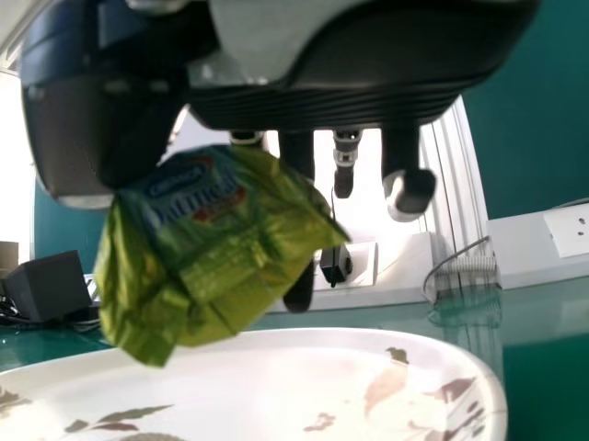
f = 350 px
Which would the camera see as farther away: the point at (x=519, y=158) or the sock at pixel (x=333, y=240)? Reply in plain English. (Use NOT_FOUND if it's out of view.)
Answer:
NOT_FOUND
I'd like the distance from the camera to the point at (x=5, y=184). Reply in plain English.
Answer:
Estimated at 108.1 cm.
